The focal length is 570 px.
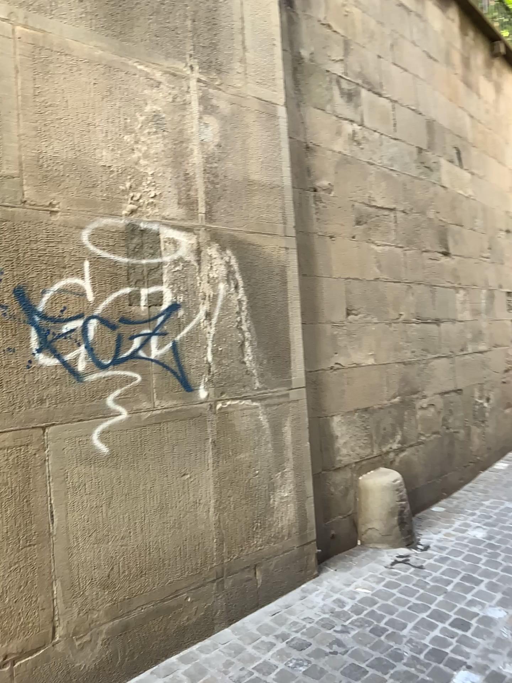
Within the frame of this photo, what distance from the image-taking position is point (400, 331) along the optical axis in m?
4.35

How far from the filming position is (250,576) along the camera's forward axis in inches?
120

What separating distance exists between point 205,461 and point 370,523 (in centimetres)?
146

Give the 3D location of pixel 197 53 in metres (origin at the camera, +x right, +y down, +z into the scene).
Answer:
(-0.31, -1.47, 2.92)

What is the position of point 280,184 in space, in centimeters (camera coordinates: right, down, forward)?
(13, -90, 331)

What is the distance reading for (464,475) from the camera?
4.97 metres

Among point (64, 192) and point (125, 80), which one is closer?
point (64, 192)

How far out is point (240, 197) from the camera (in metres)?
3.09

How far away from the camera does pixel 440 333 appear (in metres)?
4.79

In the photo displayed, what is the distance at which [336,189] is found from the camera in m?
3.86

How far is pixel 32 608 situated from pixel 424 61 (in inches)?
193

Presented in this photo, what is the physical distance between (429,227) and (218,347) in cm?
266

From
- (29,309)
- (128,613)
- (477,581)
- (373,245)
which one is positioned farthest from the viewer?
(373,245)

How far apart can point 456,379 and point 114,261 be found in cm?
345

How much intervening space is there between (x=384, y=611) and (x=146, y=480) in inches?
56.1

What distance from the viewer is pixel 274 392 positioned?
10.6ft

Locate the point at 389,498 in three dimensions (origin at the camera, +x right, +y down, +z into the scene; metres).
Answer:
(0.87, 1.05, 3.75)

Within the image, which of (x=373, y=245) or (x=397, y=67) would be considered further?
(x=397, y=67)

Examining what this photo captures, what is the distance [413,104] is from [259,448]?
3.24 m

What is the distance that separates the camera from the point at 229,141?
10.0ft

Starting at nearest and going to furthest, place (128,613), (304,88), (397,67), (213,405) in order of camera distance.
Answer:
(128,613) → (213,405) → (304,88) → (397,67)

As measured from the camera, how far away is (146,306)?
2680 mm

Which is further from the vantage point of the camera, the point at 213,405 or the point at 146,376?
the point at 213,405
